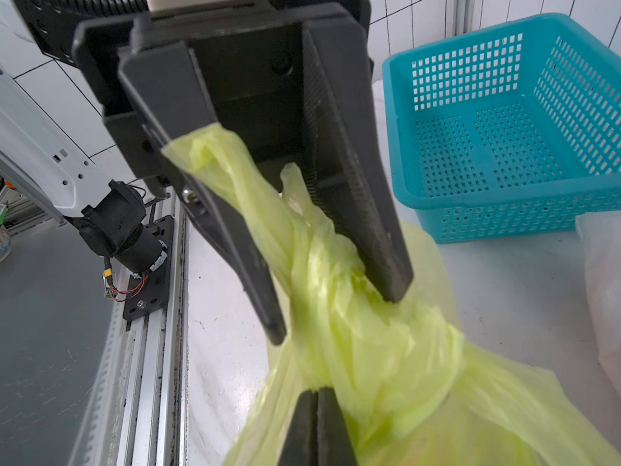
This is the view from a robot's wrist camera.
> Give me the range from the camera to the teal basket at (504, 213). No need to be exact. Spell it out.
thirty-two centimetres
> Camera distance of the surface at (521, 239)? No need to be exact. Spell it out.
thirty-six centimetres
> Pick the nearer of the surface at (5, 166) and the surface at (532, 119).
the surface at (5, 166)
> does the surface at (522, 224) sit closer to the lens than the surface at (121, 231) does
yes
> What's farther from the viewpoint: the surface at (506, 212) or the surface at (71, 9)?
the surface at (506, 212)
